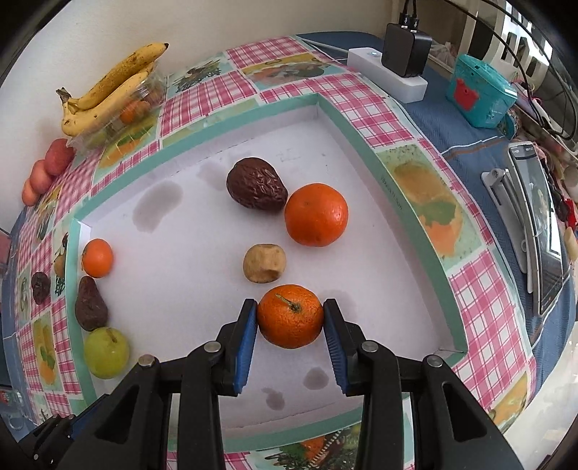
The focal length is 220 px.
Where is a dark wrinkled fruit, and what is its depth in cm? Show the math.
Pixel: (253, 183)
Edges: (245, 206), (272, 166)
Apparent span = √((272 − 245)² + (206 − 166)²) = 48 px
Physical span ≈ 3.3 cm
Depth = focal length × physical span ÷ apparent span = 220 × 3.3 ÷ 48 = 15.1 cm
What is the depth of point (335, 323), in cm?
9.5
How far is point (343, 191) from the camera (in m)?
0.160
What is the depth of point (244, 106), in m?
0.200
